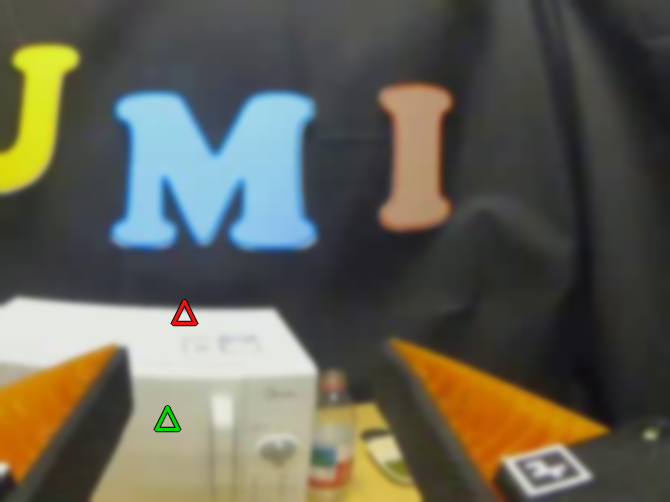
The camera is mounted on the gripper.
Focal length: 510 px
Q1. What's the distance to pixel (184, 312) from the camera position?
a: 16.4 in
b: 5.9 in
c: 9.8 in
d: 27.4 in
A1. d

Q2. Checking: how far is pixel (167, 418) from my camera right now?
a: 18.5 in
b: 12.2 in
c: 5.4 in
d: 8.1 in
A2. a

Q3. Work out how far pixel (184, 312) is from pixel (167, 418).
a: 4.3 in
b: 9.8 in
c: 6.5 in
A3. b

